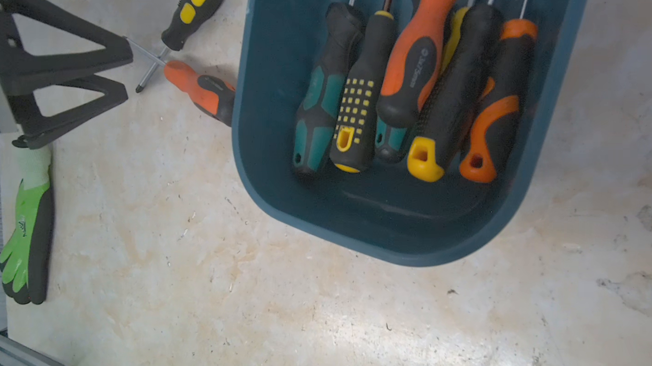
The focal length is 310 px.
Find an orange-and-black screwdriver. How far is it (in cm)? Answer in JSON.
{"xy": [494, 128], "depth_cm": 16.1}
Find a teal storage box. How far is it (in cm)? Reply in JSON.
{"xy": [402, 220], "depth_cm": 19.9}
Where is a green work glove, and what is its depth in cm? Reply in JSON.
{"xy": [24, 256], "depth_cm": 43.5}
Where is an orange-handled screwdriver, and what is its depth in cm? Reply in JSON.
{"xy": [417, 53], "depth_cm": 15.1}
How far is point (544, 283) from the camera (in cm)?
17.7
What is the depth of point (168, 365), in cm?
33.5
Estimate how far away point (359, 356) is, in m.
0.23
